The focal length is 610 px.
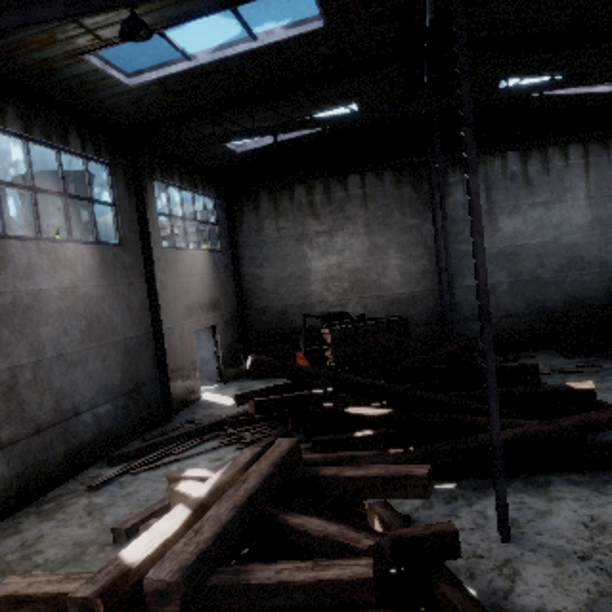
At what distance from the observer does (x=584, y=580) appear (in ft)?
21.0

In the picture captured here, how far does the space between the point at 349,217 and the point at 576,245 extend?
8.39 m

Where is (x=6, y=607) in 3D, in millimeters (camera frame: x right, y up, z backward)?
(-2078, -2098, -4190)

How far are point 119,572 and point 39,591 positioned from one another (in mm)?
840

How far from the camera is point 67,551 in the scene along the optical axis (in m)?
8.67

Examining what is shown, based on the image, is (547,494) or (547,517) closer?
(547,517)

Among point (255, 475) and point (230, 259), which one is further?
point (230, 259)

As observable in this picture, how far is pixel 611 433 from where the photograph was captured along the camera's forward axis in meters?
11.3

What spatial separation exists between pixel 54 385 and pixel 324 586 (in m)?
9.70

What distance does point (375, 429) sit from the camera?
11.9 meters

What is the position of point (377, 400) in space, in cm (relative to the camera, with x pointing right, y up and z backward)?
(126, -168, -1070)

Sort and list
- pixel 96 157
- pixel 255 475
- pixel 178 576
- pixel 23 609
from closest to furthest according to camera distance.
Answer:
pixel 178 576
pixel 23 609
pixel 255 475
pixel 96 157

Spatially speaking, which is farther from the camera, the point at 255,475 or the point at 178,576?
the point at 255,475

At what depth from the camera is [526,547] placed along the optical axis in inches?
285

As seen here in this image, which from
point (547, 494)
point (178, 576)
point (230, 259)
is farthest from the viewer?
point (230, 259)

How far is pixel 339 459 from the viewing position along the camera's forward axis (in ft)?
33.7

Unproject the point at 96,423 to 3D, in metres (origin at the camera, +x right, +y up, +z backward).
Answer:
(-4.62, -2.62, -13.44)

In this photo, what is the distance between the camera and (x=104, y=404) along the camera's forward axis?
13.8 meters

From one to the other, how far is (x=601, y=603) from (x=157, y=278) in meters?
14.0

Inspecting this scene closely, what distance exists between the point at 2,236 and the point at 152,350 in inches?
238

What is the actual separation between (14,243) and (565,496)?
10.3 metres

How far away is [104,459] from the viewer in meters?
13.5

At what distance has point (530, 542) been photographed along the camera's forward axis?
24.2 feet
